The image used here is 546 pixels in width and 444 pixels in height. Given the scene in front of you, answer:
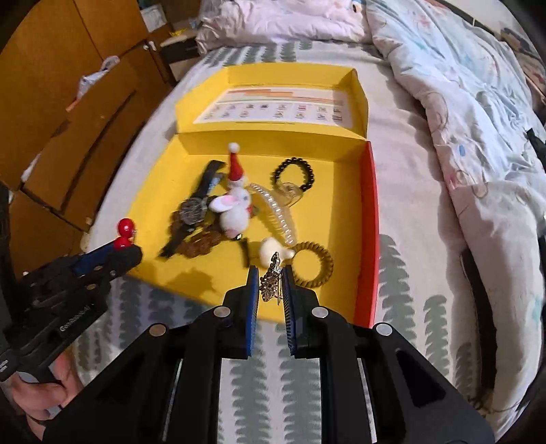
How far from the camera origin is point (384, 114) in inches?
13.57

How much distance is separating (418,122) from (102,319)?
70.6cm

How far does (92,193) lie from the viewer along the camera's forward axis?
0.758 metres

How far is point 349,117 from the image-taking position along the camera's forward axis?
12.11 inches

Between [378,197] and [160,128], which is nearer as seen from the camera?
[378,197]

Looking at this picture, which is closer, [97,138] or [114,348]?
[114,348]

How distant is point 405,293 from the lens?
0.213 metres

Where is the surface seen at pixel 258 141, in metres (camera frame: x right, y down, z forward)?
(-0.017, -0.124, 0.320)

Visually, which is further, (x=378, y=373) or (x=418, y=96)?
(x=418, y=96)

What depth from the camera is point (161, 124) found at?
42.9 cm

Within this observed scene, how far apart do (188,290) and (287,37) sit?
2.688 feet

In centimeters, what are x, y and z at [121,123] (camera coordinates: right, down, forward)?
(-79.8, -51.9, 85.1)

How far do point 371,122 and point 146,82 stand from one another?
149.2 centimetres

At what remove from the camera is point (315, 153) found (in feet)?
1.033

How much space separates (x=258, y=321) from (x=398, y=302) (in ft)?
0.561

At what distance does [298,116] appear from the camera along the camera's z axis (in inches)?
12.45

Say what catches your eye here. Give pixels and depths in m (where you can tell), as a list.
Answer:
- black bead bracelet (293, 170)
- brown spiral hair tie (314, 263)
- leaf-patterned cover (256, 393): 0.192 m
- rumpled quilt (461, 102)
- small gold chain ornament (271, 281)
- white plush rabbit (234, 208): 0.246 m

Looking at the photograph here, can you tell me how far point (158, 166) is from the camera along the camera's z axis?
1.012ft
